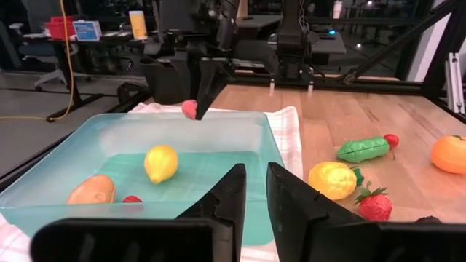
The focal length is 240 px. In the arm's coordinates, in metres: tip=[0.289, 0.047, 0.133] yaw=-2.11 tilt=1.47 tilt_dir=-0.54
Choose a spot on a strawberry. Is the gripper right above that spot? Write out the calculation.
Strawberry: pixel (376, 206)
Going straight down, the gripper lands: below the picture
Offset right in the picture: about 0.142 m
Offset up in the picture: about 0.102 m
Picture right, in the arm's axes = (cos(yaw), sin(yaw)) = (cos(-2.11), sin(-2.11)) = (-0.513, -0.858)
Picture up, in the arm's axes = (-sin(yaw), cos(yaw)) = (0.858, -0.513)
Move = offset right * picture right + offset up * picture up = 0.142 * (-0.513, -0.858) + 0.102 * (0.858, -0.513) = (0.015, -0.174) m
Target = tip + move = (0.289, 0.047) + (0.015, -0.174) = (0.304, -0.127) m
Length of the move = sqrt(0.015^2 + (-0.174)^2) = 0.175 m
Lined up (within 0.02 m)? 0.175 >= 0.02, so no
